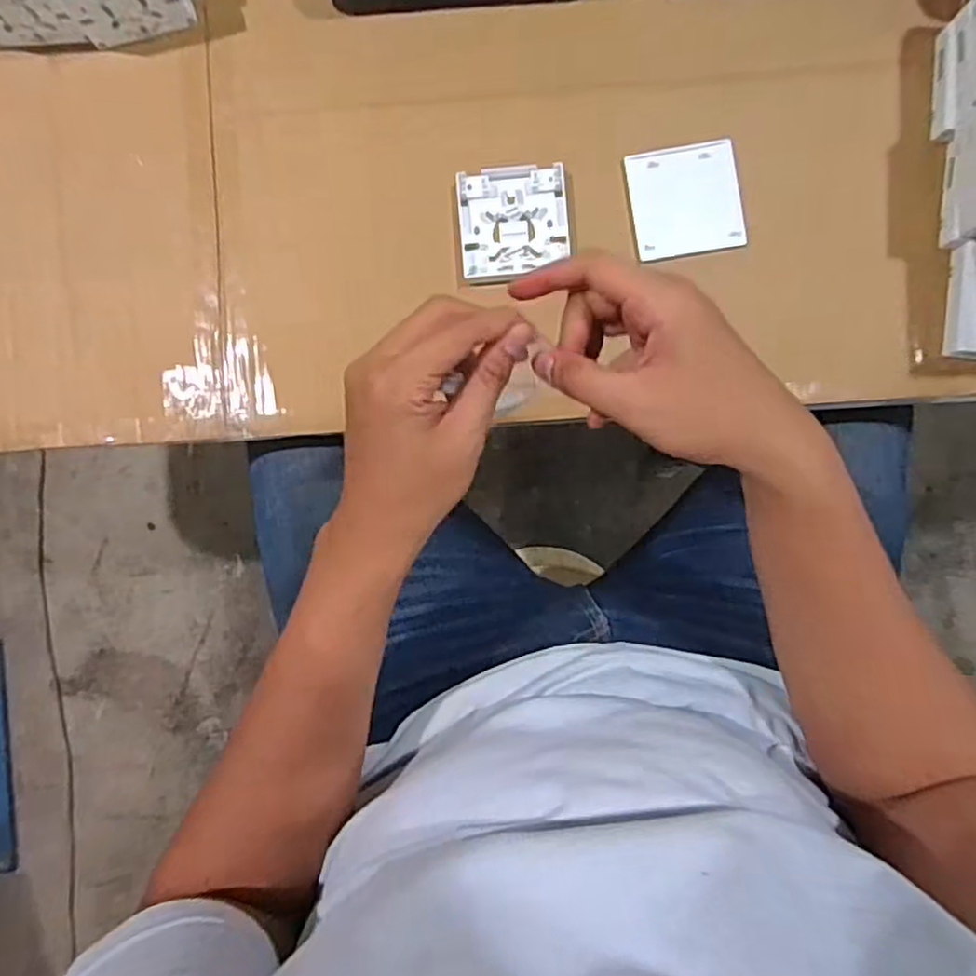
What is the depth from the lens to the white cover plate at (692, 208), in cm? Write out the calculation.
Edge pixels: (629, 210), (741, 191)
Actual size across the view ≈ 9.2 cm
Size in pixels = √((741 − 629)² + (210 − 191)²) = 114 px
Focal length ≈ 670 px
Distance = focal length × actual size ÷ size in pixels = 670 × 9.2 ÷ 114 = 54.1 cm
